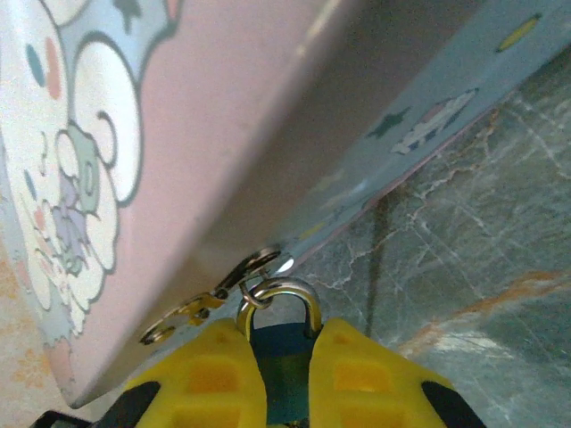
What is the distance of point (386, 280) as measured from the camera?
10.8 cm

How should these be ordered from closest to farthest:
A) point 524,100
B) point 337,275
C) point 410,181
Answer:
point 524,100 → point 410,181 → point 337,275

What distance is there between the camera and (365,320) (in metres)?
0.12

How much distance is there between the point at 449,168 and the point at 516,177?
1.5cm

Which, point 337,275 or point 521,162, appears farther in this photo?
point 337,275

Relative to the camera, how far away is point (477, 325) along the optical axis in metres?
0.09

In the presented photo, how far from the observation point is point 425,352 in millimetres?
104

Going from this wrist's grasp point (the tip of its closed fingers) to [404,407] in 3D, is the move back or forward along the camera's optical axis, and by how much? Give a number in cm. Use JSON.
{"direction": "back", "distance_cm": 3.7}

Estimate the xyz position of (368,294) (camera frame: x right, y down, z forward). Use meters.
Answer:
(0.026, 0.027, 0.114)

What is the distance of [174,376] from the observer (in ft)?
0.21

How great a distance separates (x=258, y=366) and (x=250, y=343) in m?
0.01

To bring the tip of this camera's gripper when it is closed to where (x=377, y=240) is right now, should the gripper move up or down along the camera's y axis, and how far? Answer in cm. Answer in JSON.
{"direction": "up", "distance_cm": 2.6}

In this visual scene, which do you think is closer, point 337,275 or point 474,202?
point 474,202

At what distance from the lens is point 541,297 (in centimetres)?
8.1

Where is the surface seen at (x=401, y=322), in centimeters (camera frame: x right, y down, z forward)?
(3.5, 3.5, 10.8)

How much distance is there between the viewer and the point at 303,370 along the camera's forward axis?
68mm

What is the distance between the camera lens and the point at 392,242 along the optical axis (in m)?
0.10

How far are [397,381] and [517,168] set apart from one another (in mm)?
54

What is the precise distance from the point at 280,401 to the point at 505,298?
0.206 feet

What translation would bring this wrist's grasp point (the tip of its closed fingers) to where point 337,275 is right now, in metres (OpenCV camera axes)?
(0.017, -0.013, 0.028)

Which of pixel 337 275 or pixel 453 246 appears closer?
pixel 453 246

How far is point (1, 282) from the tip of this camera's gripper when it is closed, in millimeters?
623

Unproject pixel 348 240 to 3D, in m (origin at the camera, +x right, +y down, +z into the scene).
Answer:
(0.019, 0.010, 0.115)

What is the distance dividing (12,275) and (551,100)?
2.251 ft

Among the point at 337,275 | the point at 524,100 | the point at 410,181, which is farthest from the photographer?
the point at 337,275

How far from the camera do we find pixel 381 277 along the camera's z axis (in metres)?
0.11
